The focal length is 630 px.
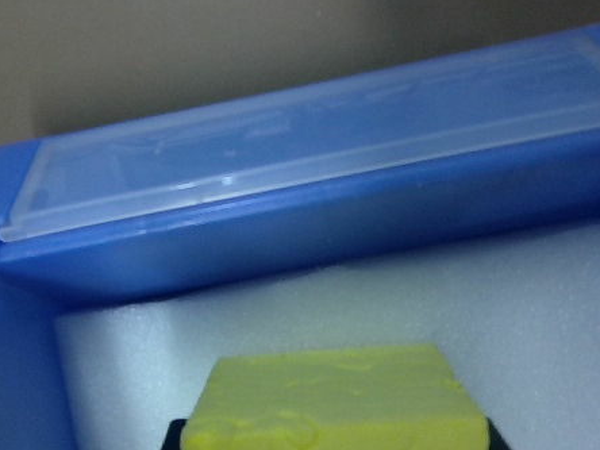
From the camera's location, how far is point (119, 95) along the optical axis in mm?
236

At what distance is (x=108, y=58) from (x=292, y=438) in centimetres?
16.6

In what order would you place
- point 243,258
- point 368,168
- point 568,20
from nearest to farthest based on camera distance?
point 368,168 < point 243,258 < point 568,20

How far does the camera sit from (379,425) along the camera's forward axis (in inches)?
5.15

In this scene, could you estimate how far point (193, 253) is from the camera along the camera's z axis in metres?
0.182

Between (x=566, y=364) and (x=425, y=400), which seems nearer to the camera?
(x=425, y=400)

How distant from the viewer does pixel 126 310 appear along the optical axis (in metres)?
0.205

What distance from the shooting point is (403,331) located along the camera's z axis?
0.659 ft

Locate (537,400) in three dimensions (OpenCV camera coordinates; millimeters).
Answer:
(74, 55, 199)

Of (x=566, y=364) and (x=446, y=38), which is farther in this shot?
(x=446, y=38)

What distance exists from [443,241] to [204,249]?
0.251 feet

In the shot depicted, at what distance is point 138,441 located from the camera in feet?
0.667

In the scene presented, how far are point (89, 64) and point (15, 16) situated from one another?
3.5cm

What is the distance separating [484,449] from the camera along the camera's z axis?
12.9 centimetres

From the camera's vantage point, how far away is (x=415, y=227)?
0.189 meters

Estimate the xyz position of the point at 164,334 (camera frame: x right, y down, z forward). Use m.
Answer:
(-0.045, 0.036, 0.204)

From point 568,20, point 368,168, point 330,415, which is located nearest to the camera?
point 330,415

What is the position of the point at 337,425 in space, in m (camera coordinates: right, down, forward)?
(0.008, 0.042, 0.131)

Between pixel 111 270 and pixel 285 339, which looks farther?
pixel 285 339

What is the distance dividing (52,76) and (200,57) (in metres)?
0.058

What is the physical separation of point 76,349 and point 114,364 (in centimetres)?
1.3

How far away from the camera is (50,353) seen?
0.609 ft

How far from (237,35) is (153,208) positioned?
93 millimetres
